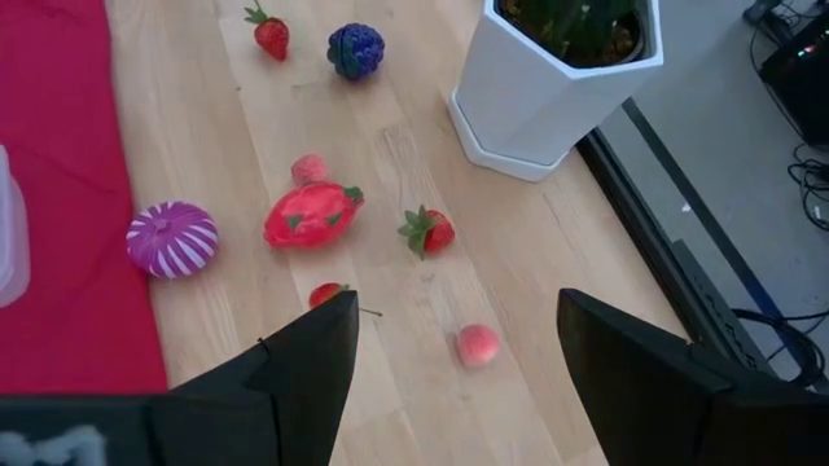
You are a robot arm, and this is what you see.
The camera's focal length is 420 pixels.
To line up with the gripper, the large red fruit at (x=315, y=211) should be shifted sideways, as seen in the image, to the right.
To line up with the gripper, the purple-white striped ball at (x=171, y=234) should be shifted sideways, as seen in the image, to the right.
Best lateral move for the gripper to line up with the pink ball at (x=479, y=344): right.
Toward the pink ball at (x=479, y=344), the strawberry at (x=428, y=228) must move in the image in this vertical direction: down.
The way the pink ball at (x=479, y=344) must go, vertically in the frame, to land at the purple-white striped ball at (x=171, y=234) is up.
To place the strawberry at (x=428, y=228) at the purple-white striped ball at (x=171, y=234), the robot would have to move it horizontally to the left in the image.
